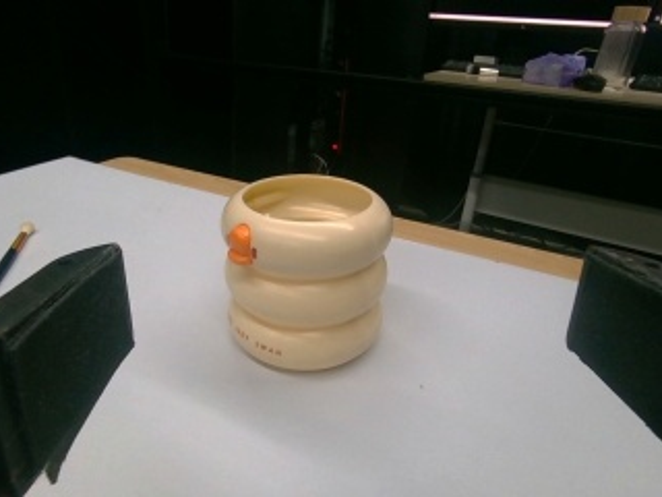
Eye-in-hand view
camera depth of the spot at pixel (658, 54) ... 1.546 m
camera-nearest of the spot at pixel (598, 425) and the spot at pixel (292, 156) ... the spot at pixel (598, 425)
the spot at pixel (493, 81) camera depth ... 1.165 m
